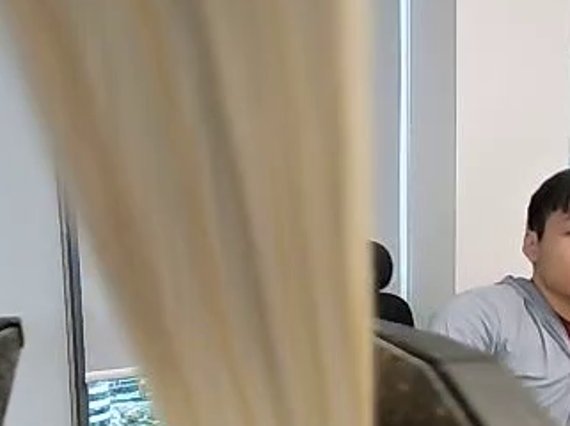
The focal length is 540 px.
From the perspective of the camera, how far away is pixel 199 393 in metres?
0.07

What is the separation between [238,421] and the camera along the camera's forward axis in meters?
0.07

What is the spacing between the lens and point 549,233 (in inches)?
43.23

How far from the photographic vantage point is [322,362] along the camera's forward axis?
74mm
